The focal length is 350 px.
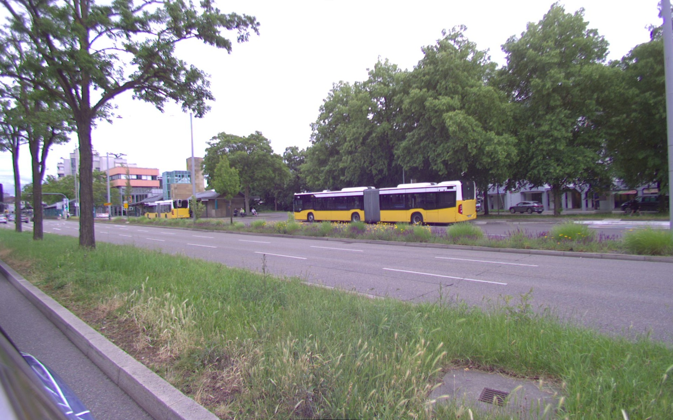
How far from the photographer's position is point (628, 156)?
1025 inches

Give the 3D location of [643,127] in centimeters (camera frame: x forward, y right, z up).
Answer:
(2430, 2166, 547)

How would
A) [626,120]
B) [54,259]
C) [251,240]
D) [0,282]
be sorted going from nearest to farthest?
[0,282]
[54,259]
[251,240]
[626,120]

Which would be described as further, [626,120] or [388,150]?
[388,150]

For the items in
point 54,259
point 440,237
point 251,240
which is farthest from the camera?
point 251,240

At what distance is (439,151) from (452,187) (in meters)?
3.88

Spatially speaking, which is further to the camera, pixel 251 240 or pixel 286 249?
pixel 251 240

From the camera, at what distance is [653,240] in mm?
10321

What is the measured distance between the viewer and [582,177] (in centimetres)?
2518

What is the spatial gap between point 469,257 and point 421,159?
57.0 feet

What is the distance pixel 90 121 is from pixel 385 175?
87.6 feet

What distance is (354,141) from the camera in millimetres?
32421

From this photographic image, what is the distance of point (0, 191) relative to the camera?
8.26 meters

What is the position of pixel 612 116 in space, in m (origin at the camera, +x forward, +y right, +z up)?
(25.55, 20.54, 6.60)

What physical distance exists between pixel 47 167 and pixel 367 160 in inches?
902

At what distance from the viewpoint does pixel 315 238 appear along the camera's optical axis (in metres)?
19.7

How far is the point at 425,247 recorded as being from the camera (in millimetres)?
14946

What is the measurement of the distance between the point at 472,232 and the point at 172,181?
2599 inches

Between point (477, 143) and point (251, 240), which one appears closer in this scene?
point (251, 240)

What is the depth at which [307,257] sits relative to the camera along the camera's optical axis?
11704 mm

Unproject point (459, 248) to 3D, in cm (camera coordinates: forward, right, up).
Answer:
(1386, 508, -153)

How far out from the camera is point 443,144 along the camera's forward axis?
26620 mm

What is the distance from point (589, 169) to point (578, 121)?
381 cm
